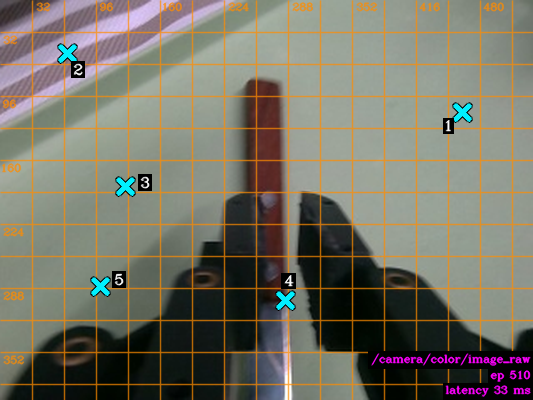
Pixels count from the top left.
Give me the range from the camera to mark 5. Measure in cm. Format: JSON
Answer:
{"result_cm": 12.2}
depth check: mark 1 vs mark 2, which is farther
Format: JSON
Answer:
{"result": "mark 1"}
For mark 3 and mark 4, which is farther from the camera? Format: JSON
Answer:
{"result": "mark 3"}
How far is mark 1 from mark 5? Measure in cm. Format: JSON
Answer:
{"result_cm": 19.6}
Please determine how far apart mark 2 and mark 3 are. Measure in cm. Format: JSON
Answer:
{"result_cm": 7.6}
